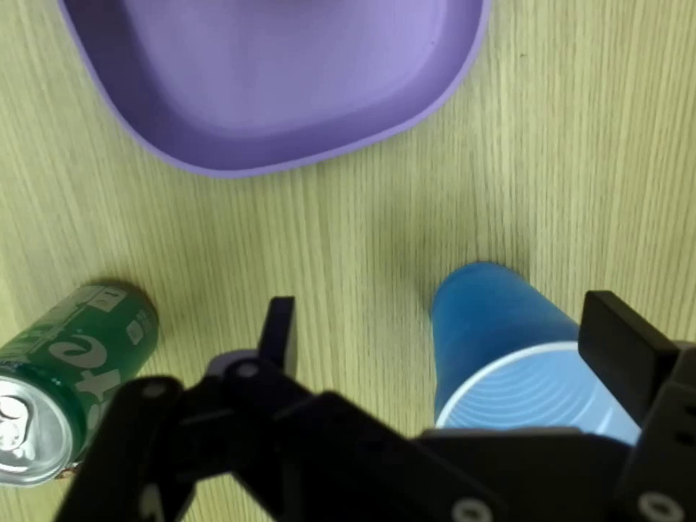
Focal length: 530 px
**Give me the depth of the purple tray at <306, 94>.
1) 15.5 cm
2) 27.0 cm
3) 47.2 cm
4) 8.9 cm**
2

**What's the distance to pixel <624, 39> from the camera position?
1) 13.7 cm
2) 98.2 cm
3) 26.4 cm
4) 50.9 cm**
3

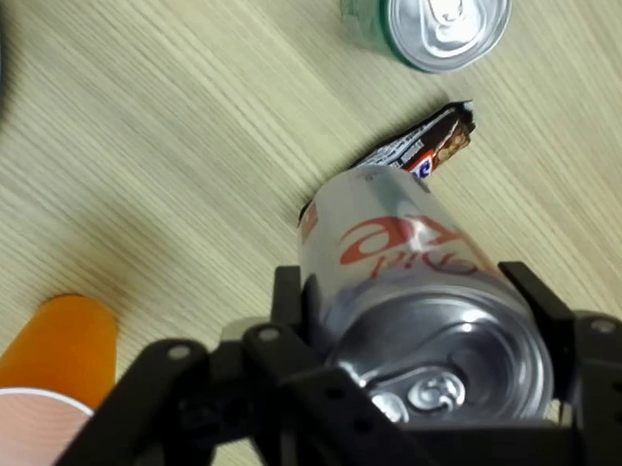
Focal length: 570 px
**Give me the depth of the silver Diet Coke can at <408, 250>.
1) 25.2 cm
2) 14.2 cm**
2

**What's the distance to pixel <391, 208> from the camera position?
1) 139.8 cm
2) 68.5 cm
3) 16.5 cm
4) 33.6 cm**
3

